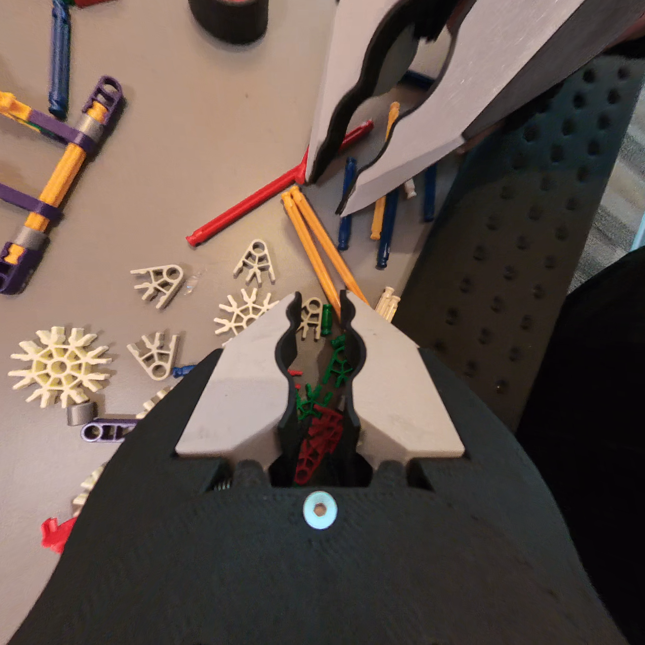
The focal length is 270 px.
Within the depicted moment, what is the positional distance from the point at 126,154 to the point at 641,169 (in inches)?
101.65

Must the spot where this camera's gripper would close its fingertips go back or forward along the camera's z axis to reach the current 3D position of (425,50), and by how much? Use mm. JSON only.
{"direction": "forward", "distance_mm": 28}

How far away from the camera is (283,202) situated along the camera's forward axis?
0.153 m

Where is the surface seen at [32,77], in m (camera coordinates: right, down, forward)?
(-0.141, -0.120, 0.132)

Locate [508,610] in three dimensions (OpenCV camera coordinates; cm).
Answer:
(2.7, 4.1, 3.9)

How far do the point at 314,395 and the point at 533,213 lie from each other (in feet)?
0.578

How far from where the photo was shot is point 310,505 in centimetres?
5.1

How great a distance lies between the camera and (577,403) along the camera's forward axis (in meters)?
0.147

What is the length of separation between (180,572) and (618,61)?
1.144 feet

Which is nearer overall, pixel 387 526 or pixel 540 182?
pixel 387 526

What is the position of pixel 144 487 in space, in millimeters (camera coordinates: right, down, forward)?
(-37, 34, 56)

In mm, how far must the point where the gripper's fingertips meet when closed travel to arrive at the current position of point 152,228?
96

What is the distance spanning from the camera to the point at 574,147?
17.8 centimetres

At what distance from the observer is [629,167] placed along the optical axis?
1.567 m

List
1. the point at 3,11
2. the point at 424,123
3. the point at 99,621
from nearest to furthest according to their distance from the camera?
the point at 99,621 → the point at 424,123 → the point at 3,11

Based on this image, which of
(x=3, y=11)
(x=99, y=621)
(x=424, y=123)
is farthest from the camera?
(x=3, y=11)

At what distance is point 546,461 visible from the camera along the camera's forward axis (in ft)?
0.491

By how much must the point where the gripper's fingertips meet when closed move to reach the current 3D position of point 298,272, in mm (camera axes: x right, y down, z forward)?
(-14, -14, 6)

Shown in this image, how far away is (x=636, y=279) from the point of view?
6.28 inches

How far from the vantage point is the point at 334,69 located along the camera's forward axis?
0.110 m

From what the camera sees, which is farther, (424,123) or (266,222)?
(266,222)

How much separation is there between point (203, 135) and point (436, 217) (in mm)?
147

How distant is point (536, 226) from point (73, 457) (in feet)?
0.941

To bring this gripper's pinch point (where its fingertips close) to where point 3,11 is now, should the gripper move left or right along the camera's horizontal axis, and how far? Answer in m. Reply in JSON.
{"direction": "left", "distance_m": 0.153}

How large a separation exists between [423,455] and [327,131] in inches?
5.21

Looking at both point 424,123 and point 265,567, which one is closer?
point 265,567

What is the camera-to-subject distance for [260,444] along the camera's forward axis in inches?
2.60
